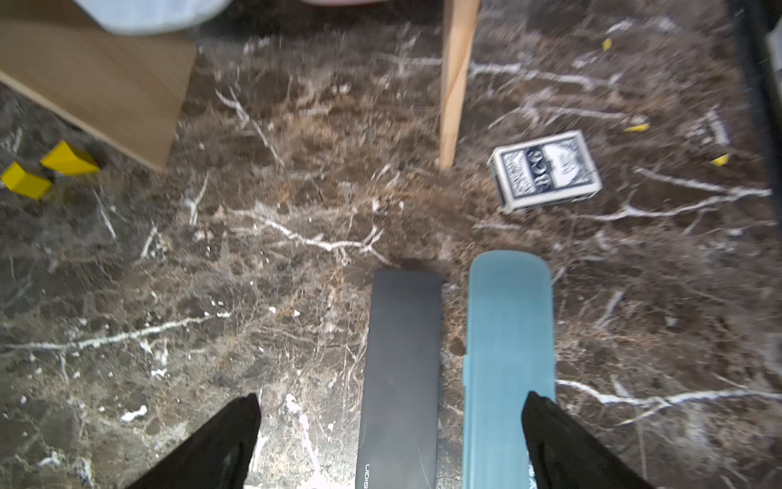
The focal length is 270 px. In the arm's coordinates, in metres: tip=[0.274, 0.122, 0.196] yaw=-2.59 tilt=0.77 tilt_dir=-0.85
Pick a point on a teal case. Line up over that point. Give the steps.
Teal case: pixel (509, 359)
Where the gripper would land: (417, 365)
Error right in the picture ≈ 0.082 m
Error up in the picture ≈ 0.006 m
Picture right, in the arm's axes = (cos(yaw), sin(yaw)) = (cos(-2.59), sin(-2.59)) = (-0.852, -0.524)
Picture up, in the arm's axes = (-sin(yaw), cos(yaw)) = (0.524, -0.852)
Move = error right × picture right + error up × picture up = 0.082 × (-0.852, -0.524) + 0.006 × (0.524, -0.852) = (-0.067, -0.048) m
Target = tip + move = (0.274, 0.122) + (-0.067, -0.048) = (0.207, 0.074) m
Distance to move = √((-0.067)² + (-0.048)²) = 0.082 m
Lined up to begin with (within 0.02 m)? 0.082 ≥ 0.02, so no
